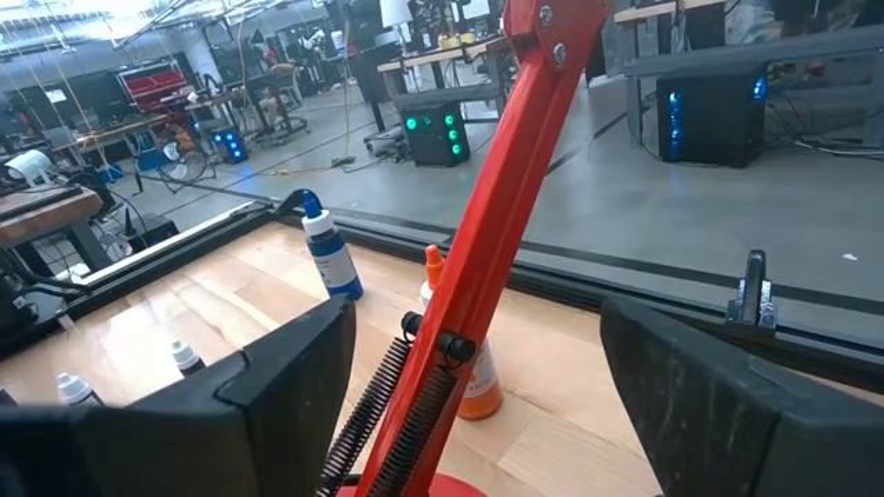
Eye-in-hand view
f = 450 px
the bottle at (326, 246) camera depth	43.0 cm
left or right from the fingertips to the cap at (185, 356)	left
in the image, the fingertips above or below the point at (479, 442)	above
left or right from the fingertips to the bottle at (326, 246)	left
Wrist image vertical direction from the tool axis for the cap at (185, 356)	down
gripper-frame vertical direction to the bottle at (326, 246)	down
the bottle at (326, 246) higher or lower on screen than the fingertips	higher
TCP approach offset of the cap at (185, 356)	23.0 cm
